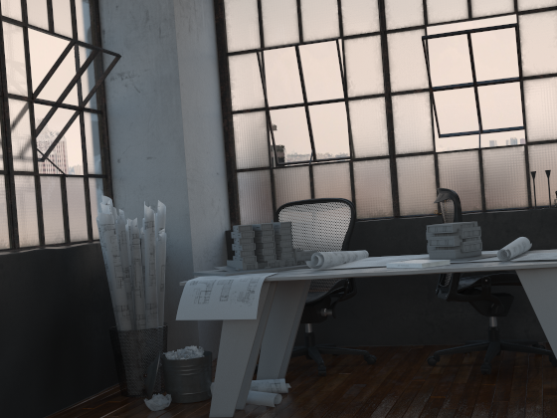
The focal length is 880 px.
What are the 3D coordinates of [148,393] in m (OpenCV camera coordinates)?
(-0.72, 1.02, 4.81)

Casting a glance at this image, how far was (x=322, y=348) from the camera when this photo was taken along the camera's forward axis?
5692 mm

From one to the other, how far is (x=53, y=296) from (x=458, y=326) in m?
2.87

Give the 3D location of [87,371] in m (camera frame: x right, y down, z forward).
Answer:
(-1.13, 0.96, 5.14)

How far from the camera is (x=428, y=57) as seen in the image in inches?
244

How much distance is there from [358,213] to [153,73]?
181cm

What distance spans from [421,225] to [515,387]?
180 centimetres

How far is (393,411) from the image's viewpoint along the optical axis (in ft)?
14.1

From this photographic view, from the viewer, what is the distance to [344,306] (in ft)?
21.1

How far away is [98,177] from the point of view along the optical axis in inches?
237

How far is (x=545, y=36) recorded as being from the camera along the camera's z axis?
20.2ft

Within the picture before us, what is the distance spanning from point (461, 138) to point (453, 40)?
1007 inches

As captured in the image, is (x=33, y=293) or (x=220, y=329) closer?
(x=33, y=293)

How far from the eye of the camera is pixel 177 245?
19.8 ft

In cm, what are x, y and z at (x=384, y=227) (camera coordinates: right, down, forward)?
(75, 13, 634)

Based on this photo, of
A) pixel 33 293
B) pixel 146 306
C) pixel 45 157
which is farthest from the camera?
pixel 45 157

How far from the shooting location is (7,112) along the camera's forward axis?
4973 mm

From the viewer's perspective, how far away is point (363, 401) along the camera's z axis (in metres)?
4.56

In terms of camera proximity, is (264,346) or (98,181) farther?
(98,181)

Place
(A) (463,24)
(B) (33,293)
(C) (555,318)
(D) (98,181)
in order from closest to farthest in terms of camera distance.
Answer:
(C) (555,318)
(B) (33,293)
(D) (98,181)
(A) (463,24)

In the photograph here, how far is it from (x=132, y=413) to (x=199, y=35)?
9.78 ft

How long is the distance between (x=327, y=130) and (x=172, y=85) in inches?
51.3
